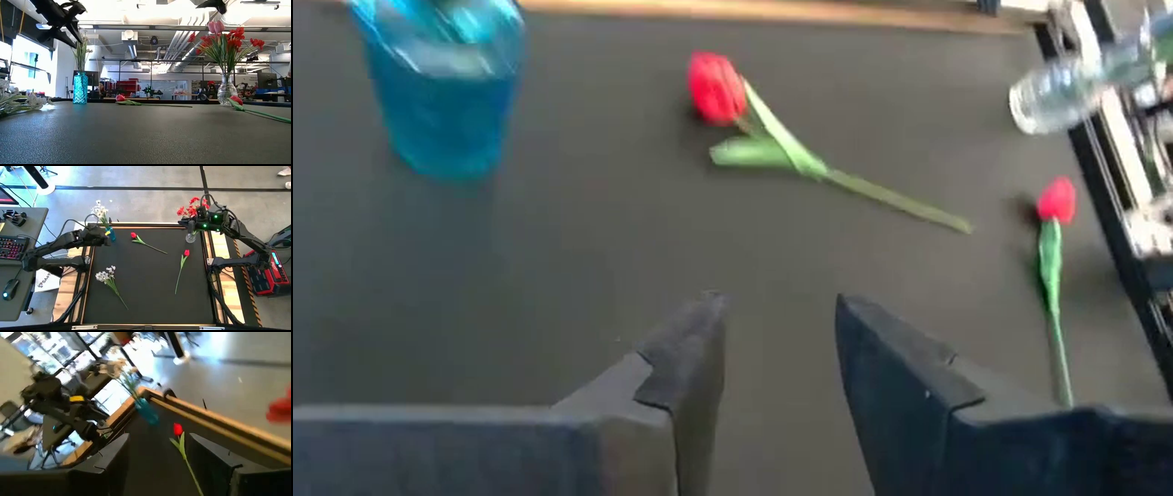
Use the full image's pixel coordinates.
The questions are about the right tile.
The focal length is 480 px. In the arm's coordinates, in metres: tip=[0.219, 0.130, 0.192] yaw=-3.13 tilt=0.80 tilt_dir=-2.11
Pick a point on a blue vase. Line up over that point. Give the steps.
Blue vase: pixel (439, 71)
Where the gripper would land: (593, 357)
Offset right in the image ≈ -0.088 m
Offset up in the image ≈ 0.094 m
Image right, in the arm's axes = (cos(yaw), sin(yaw)) = (cos(-3.13), sin(-3.13)) = (-1.000, -0.012)
Image up, in the arm's axes = (-sin(yaw), cos(yaw)) = (0.012, -1.000)
Move = offset right × image right + offset up × image up = -0.088 × (-1.000, -0.012) + 0.094 × (0.012, -1.000) = (0.089, -0.093) m
Goal = tip + move = (0.219, 0.130) + (0.089, -0.093) = (0.308, 0.037) m
Length of the move = √(0.089² + (-0.093)²) = 0.129 m
Lined up before the move (within 0.02 m)? 0.129 ≥ 0.02, so no
